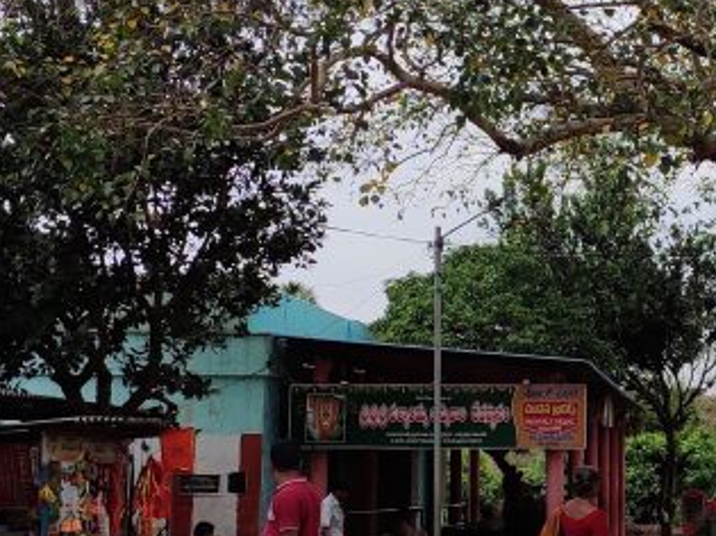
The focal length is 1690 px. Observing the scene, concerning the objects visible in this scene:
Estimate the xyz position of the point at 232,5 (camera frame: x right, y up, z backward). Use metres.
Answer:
(-0.99, 2.13, -13.97)

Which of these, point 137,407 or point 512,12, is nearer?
point 512,12

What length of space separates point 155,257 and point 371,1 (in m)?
7.80

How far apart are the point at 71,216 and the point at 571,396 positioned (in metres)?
7.84

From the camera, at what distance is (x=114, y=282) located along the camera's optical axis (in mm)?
20990

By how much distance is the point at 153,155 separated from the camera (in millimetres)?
15394

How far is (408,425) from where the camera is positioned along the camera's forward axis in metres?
25.0

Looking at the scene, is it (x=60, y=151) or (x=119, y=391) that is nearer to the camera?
(x=60, y=151)

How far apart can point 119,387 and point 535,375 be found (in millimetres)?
7459

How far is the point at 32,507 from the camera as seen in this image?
17.9 meters

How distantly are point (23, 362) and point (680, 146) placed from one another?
12.0 metres

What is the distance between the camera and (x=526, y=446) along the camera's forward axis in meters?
24.6

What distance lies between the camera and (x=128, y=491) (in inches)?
752

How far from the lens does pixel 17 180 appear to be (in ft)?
65.2

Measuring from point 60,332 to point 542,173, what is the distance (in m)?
9.47

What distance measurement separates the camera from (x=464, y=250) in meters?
39.2

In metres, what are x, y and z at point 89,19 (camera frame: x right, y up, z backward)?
(-2.80, 2.65, -18.58)

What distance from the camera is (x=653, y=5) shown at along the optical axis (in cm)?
1324

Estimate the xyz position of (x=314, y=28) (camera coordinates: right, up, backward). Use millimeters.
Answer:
(-338, 1964, -14001)

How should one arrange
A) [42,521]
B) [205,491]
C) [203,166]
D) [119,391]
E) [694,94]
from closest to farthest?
[694,94], [42,521], [203,166], [205,491], [119,391]

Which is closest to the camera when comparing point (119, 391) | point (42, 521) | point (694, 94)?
point (694, 94)

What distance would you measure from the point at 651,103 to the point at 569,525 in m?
3.39

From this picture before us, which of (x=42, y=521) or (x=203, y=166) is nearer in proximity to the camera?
(x=42, y=521)
